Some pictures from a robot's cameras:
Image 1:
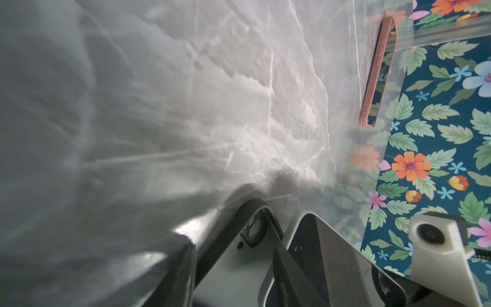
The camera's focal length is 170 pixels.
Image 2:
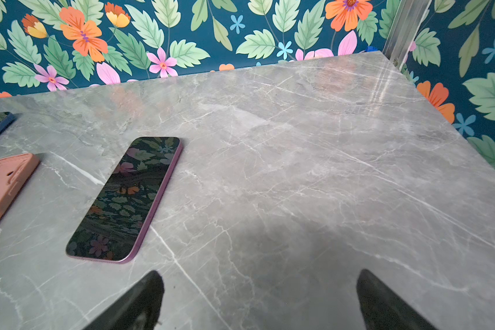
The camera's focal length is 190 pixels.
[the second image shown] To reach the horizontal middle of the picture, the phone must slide right.
